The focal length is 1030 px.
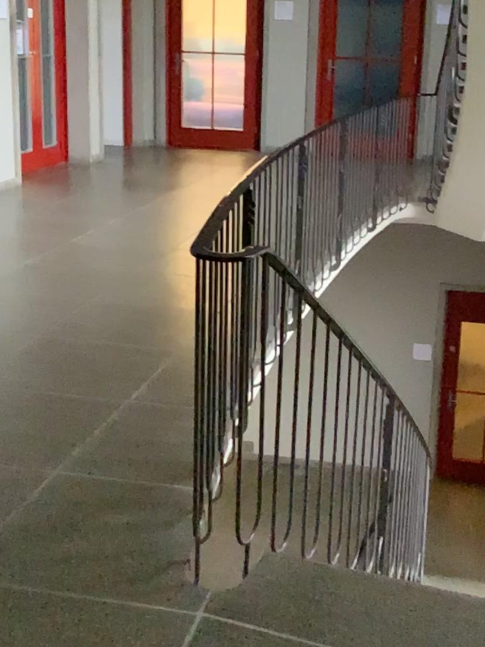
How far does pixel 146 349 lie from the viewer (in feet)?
15.1

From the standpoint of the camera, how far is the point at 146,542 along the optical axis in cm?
298

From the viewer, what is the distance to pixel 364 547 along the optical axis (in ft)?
13.2

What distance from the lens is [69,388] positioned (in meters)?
4.13

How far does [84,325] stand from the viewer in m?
4.93

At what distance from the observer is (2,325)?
4898 millimetres

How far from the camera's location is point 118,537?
3001mm
